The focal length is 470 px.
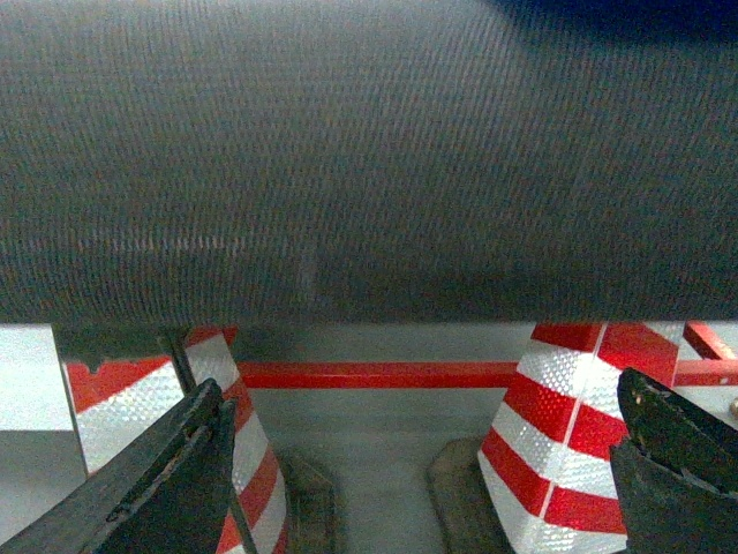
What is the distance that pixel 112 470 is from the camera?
7.2 centimetres

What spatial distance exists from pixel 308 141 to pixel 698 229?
9.5 centimetres

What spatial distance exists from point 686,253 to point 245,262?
0.354ft

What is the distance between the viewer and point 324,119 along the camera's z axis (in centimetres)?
10.3

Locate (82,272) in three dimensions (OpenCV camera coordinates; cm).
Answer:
(-7.3, -0.4, 11.3)

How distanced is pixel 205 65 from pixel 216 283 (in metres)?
0.050

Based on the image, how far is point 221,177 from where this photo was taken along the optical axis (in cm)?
10.6

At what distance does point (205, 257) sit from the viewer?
113 mm

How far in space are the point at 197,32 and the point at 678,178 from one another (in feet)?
0.375

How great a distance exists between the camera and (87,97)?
10.3 centimetres

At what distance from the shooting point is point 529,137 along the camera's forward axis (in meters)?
0.105

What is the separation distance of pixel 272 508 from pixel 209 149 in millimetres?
643

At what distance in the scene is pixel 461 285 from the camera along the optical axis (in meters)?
0.116

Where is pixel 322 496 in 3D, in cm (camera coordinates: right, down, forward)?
(-9.2, 33.3, 73.9)

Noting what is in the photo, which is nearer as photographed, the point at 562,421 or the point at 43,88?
the point at 43,88

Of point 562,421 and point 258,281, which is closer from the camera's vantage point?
point 258,281

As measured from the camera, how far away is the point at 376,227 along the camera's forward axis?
11.0 cm

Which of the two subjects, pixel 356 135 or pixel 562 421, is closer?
pixel 356 135

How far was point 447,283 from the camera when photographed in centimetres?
11.5

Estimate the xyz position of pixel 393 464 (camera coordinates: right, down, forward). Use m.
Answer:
(0.024, 0.309, 0.814)

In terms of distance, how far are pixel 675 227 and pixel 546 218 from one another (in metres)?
0.032
